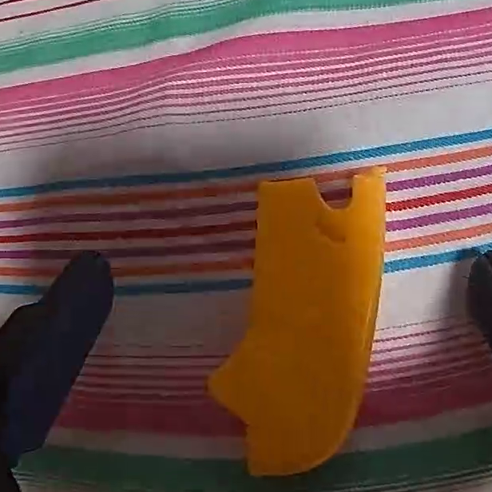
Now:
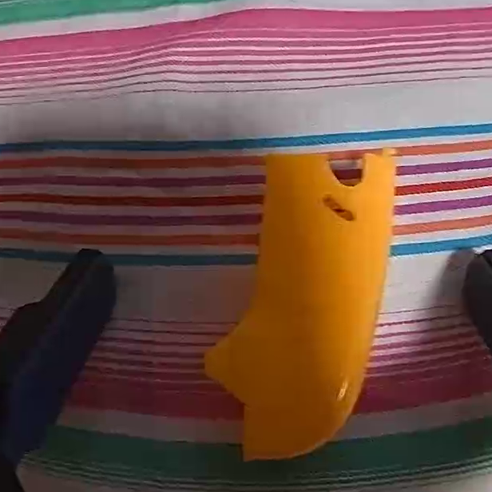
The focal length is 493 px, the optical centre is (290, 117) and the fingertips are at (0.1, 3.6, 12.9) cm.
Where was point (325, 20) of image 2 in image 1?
[315, 40]
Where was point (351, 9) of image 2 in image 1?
[340, 26]
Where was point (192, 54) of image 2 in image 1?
[187, 87]
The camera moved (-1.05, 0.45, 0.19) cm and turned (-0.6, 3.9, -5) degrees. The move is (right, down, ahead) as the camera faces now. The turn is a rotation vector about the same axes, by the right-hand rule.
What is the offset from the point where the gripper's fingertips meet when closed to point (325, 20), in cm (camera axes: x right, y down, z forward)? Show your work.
In image 1: (315, 40)
Lens distortion: small
With the camera's turn undone = (315, 40) rotated by (0.6, -3.9, 5) degrees = (288, 36)
Shift in x = 288 - 325 = -37 px
Pixels from centre = 288 - 290 = -2 px
Depth = (focal length * move right - pixels from centre * move ahead) / shift = (493 * (-1.05) - (-2) * 0.19) / (-37) = (-517.65 - (-0.38)) / (-37) = -517.27 / (-37) = 14.0 cm
Right of the camera = (x - centre x) * depth / focal length = (325 - 290) * 14.0 / 493 = 1.0 cm
Down from the camera = (y - centre y) * depth / focal length = (20 - 117) * 14.0 / 493 = -2.8 cm
Offset = (right, down, depth) - fingertips = (1.0, -2.8, 14.0) - (0.1, 3.6, 12.9) = (0.9, -6.4, 1.1) cm
Would closing now pinch that exact spot? no
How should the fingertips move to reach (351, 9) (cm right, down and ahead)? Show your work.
In image 1: (340, 26)
Lens distortion: small
With the camera's turn undone = (340, 26) rotated by (0.6, -3.9, 5) degrees = (314, 24)
Shift in x = 314 - 351 = -37 px
Pixels from centre = 314 - 290 = 24 px
Depth = (focal length * move right - pixels from centre * move ahead) / shift = (493 * (-1.05) - 24 * 0.19) / (-37) = (-517.65 - 4.56) / (-37) = -522.21 / (-37) = 14.1 cm
Right of the camera = (x - centre x) * depth / focal length = (351 - 290) * 14.1 / 493 = 1.7 cm
Down from the camera = (y - centre y) * depth / focal length = (9 - 117) * 14.1 / 493 = -3.1 cm
Offset = (right, down, depth) - fingertips = (1.7, -3.1, 14.1) - (0.1, 3.6, 12.9) = (1.6, -6.7, 1.2) cm
Would closing now pinch that exact spot? no
